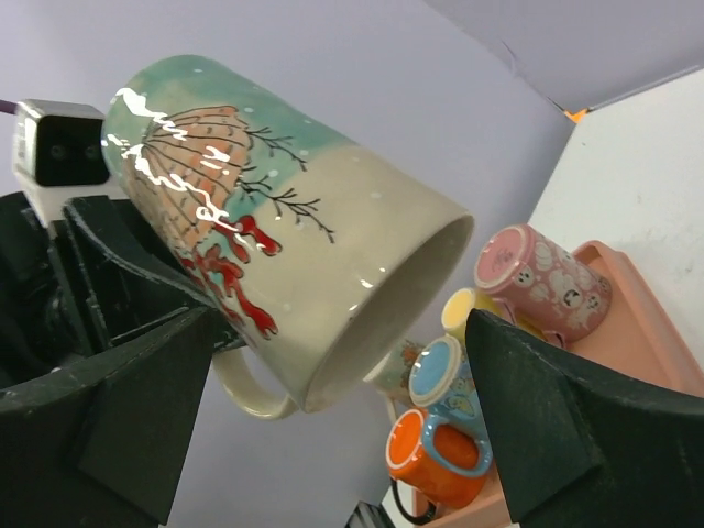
[request] Would a small pan to the left move the pink tray at (636, 341) closer to the edge of the picture?
(A) no
(B) yes
[reply] B
[request] Would it be wrong to say the gripper is to the left of the blue mug at (441, 384) in the wrist camera image?
(A) yes
(B) no
[reply] B
[request] First claim: the cream mug at (319, 246) is closer to the camera than the pink mug at (534, 277). Second claim: the pink mug at (534, 277) is closer to the camera than the cream mug at (319, 246). Which should be accepted, the second claim or the first claim?
(A) the second claim
(B) the first claim
[reply] B
[request] Tearing strips off a print of this image starting at its bottom, which of the blue mug at (441, 384) or the orange mug at (409, 464) is torn away first?
(A) the orange mug
(B) the blue mug
[reply] A
[request] From the camera's view, which side of the cream mug at (319, 246) should you push, left or right, to slide it toward the blue mug at (441, 384)?
(A) right
(B) left
[reply] B
